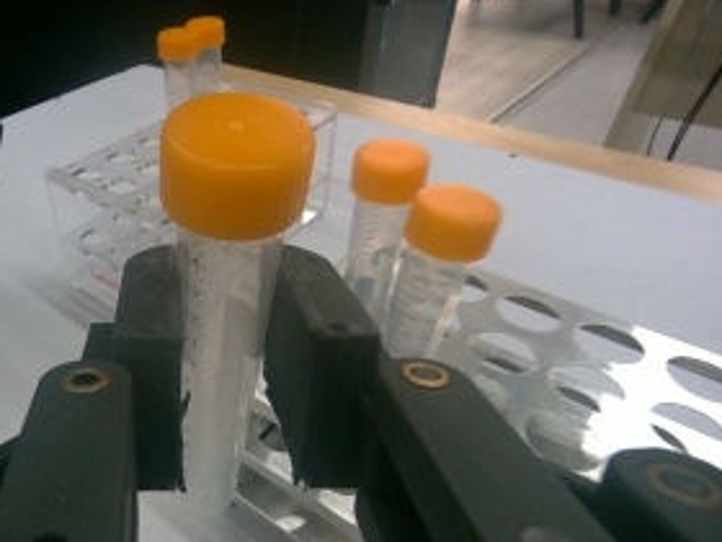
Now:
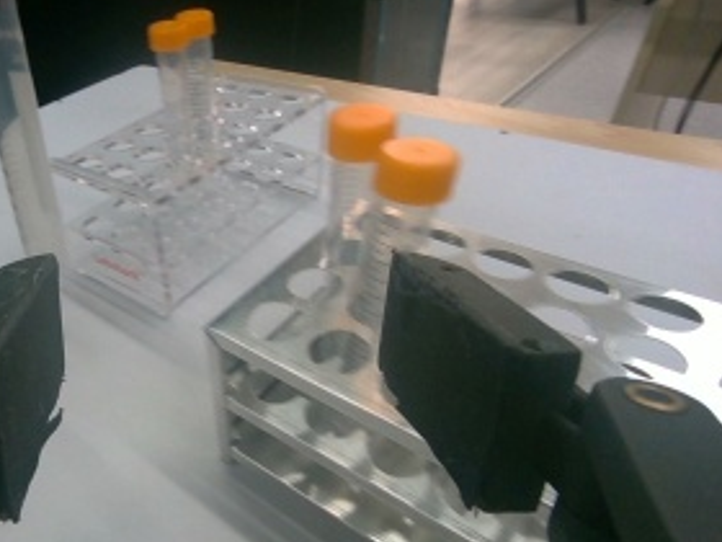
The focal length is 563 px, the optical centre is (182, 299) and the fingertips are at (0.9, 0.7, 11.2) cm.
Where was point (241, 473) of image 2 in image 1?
[235, 513]
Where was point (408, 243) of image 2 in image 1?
[437, 292]
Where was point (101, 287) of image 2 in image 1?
[97, 304]
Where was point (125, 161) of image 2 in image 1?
[127, 174]
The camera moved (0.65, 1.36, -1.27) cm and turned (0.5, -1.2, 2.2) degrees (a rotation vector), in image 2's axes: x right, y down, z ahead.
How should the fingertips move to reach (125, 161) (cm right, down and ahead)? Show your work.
Same point in image 1: (127, 174)
Lens distortion: small
Without the rotation = (127, 174) rotated by (-0.5, 1.2, -2.2) degrees = (134, 181)
Disparity in y = 181 - 161 = 20 px
Pixels from centre = 181 - 299 = -118 px
Depth = (focal length × move down - pixels from centre × move ahead) / disparity = (563 × 1.36 - (-118) × (-1.27)) / 20 = (765.68 - 149.86) / 20 = 615.82 / 20 = 30.8 cm
Right of the camera = (x - centre x) × depth / focal length = (125 - 182) × 30.8 / 563 = -3.1 cm
Down from the camera = (y - centre y) × depth / focal length = (161 - 299) × 30.8 / 563 = -7.5 cm
From the fingertips = (right, down, depth) - fingertips = (-3.1, -7.5, 30.8) - (0.9, 0.7, 11.2) = (-4.0, -8.2, 19.6) cm
If I closed now, would that point be between the fingertips? no
